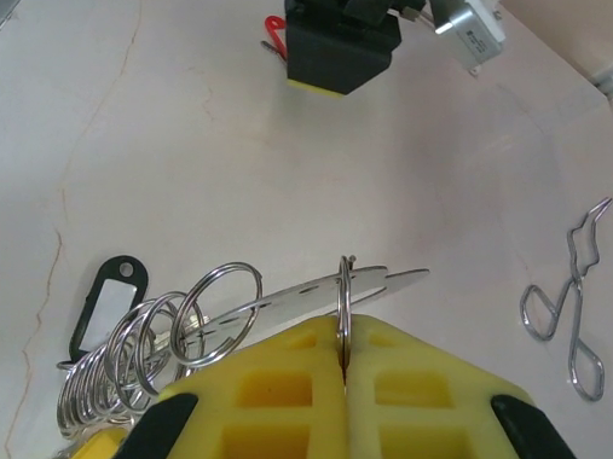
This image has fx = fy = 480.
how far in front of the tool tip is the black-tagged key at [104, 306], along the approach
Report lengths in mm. Roughly 84mm.
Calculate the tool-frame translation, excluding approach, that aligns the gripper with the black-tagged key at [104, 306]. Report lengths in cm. It's 10.1cm left and 6.9cm down in the gripper's frame.
